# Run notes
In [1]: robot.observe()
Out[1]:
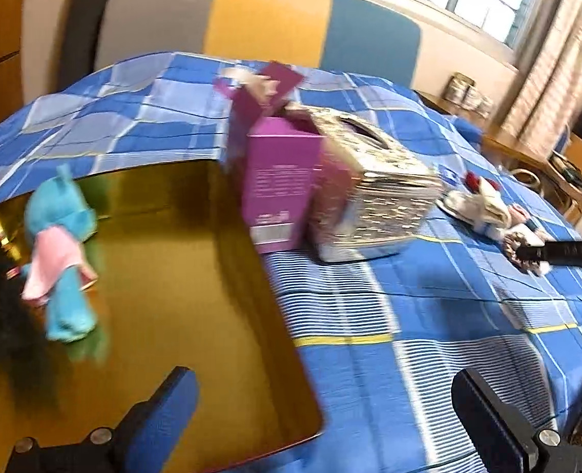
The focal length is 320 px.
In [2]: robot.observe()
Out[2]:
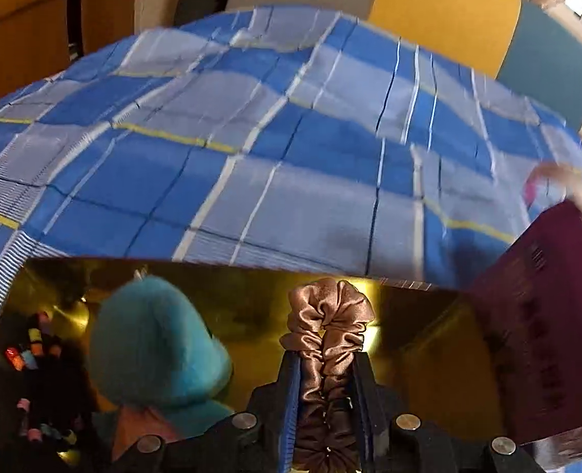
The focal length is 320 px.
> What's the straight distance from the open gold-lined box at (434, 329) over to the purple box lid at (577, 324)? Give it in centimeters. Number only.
10.1
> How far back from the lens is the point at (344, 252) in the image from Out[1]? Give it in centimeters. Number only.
29.0
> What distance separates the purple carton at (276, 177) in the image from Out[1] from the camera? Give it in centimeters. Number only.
24.5
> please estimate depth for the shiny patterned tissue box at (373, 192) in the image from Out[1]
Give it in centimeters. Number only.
25.0
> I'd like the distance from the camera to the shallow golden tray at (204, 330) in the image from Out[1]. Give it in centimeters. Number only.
21.8
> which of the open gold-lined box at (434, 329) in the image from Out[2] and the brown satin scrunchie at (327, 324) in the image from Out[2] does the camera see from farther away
open gold-lined box
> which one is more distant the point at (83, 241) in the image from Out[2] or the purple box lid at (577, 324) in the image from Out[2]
point at (83, 241) in the image from Out[2]
